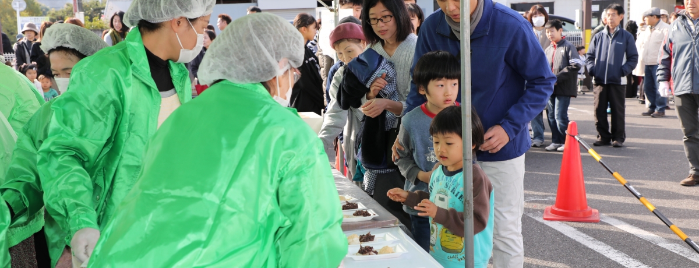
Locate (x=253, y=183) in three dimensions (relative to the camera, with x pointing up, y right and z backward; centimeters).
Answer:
(-12, -24, -145)

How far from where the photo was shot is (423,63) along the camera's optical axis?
9.29 ft

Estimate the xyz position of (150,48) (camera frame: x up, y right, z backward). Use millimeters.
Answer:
(353, -818, -2354)

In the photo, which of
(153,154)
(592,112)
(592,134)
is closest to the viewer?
(153,154)

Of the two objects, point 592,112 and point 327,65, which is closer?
point 327,65

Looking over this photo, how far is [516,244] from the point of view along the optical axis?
9.45 feet

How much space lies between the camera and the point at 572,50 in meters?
7.89

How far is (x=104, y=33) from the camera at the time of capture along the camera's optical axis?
989 cm

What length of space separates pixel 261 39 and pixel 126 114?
822 mm

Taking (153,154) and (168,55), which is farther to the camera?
(168,55)

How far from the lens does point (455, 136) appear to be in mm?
2477

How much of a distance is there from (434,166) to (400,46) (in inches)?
41.8

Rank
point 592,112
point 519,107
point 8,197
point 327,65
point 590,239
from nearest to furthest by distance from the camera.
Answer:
point 8,197 < point 519,107 < point 590,239 < point 327,65 < point 592,112

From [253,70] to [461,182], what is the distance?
48.2 inches

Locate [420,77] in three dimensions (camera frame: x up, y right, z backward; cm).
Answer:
(28, 36, -287)

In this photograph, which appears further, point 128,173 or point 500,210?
point 500,210

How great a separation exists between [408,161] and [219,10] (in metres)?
23.3

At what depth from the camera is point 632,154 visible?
7805 millimetres

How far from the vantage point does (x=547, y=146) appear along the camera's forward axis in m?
8.55

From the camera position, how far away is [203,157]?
1.44m

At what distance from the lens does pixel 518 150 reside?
9.32ft

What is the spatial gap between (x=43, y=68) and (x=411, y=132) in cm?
622

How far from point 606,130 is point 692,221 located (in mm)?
3710
